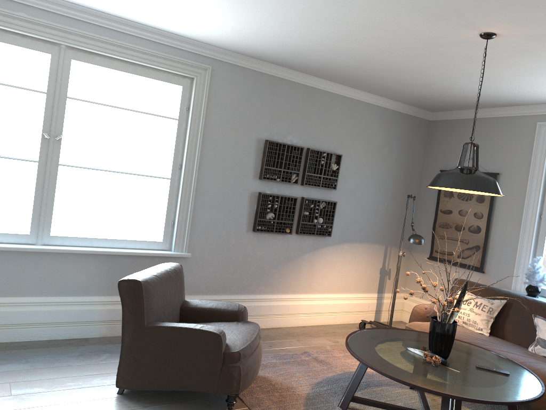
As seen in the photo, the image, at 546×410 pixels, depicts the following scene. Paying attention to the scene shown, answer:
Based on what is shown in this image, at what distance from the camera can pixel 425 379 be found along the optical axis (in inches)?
113

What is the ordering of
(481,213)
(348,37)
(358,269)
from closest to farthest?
(348,37), (481,213), (358,269)

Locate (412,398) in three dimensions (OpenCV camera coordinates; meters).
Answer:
(1.10, 1.55, 3.73)

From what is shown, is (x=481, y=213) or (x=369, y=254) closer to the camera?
(x=481, y=213)

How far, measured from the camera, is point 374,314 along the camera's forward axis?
5.95 metres

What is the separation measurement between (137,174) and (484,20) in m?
3.00

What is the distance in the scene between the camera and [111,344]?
4025 mm

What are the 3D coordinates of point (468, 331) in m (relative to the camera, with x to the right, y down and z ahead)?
(1.82, 1.20, 4.38)

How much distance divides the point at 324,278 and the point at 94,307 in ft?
8.41

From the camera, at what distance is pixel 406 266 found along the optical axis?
20.4 feet

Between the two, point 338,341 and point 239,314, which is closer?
point 239,314

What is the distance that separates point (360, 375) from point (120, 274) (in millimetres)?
2254

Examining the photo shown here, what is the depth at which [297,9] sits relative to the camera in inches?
127

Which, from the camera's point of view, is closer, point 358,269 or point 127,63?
point 127,63

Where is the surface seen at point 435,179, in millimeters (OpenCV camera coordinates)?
(1115, -156, 3238)

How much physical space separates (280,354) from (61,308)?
1919 millimetres

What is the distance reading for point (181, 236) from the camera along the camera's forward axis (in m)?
4.50

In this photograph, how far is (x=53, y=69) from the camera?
3828 mm

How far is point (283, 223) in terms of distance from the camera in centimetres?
510

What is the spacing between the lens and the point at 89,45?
3906 millimetres

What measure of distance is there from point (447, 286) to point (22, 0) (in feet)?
17.1

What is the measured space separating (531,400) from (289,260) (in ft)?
9.31

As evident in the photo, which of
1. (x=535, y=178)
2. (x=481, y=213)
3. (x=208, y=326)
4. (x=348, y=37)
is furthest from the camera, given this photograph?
(x=481, y=213)
